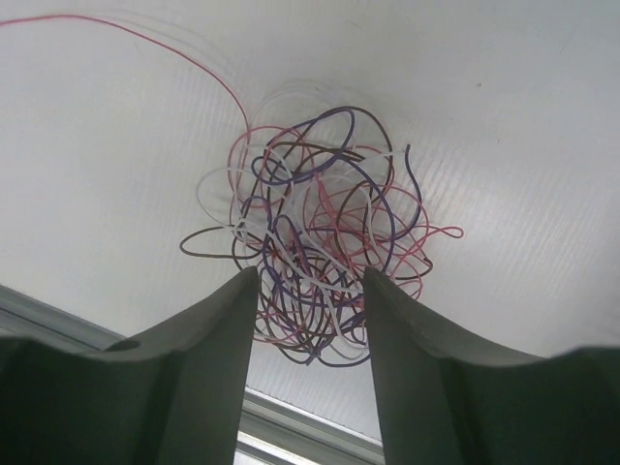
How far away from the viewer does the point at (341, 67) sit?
Estimated at 24.1 cm.
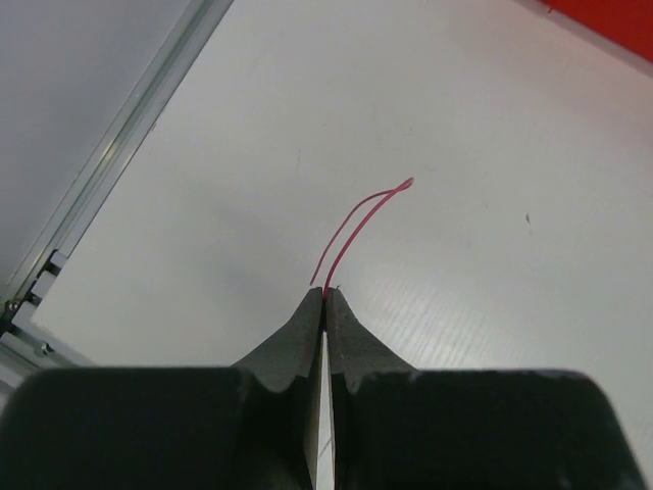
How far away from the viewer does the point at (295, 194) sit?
Estimated at 31.8 cm.
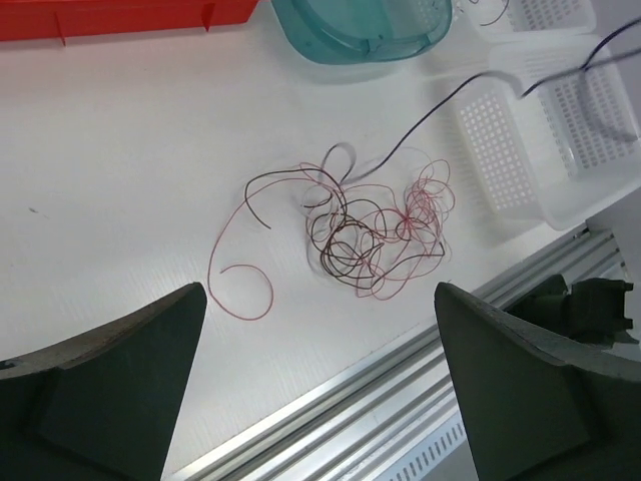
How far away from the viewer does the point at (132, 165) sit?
Estimated at 39.9 cm.
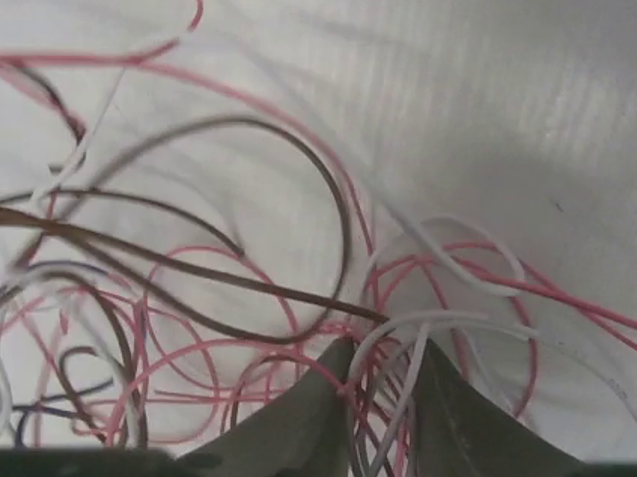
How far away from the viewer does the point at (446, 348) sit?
Estimated at 14.0 cm.
